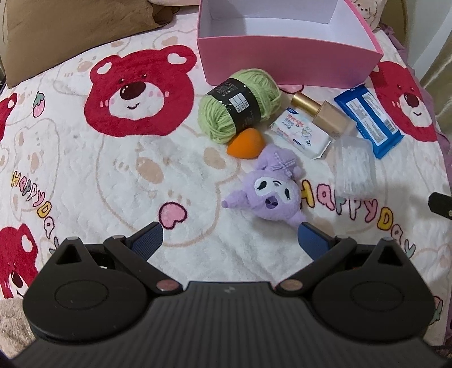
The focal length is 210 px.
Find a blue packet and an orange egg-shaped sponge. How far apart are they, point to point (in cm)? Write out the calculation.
Blue packet: pixel (375, 125), depth: about 27.6 cm
Orange egg-shaped sponge: pixel (248, 143), depth: about 25.9 cm
Offset in the image plane: about 22.3 cm
Depth offset = 27.6 - 25.9 = 1.7 cm
Straight-line distance = sqrt(offset in the image plane^2 + depth offset^2) = sqrt(22.3^2 + 1.7^2) = 22.4 cm
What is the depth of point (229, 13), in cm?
33.3
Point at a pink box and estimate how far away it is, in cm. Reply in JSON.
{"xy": [308, 42], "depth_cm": 20.6}
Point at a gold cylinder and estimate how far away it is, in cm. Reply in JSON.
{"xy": [300, 100], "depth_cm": 27.8}
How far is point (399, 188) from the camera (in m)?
0.258
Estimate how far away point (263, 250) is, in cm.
25.0
